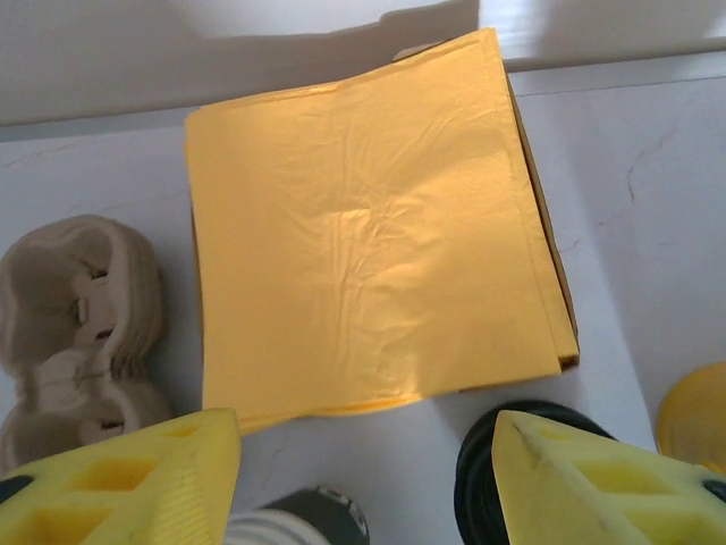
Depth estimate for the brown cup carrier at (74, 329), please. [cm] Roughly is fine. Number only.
32

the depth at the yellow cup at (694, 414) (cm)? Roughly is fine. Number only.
23

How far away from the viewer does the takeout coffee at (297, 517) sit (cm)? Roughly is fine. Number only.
20

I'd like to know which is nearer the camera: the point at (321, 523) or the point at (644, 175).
point at (321, 523)

